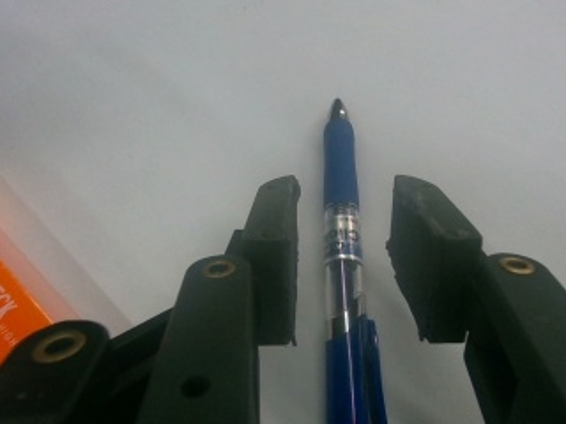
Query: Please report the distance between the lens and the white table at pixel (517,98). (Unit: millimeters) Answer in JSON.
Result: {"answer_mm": 162}
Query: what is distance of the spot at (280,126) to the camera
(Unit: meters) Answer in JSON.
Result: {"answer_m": 0.156}
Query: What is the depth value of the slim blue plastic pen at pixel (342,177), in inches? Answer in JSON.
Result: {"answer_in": 5.0}
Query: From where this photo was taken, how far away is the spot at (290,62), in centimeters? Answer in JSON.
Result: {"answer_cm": 18.0}
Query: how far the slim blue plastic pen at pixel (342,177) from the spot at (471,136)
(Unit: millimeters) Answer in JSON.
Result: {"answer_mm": 64}
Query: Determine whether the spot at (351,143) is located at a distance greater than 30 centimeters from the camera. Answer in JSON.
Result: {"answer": false}
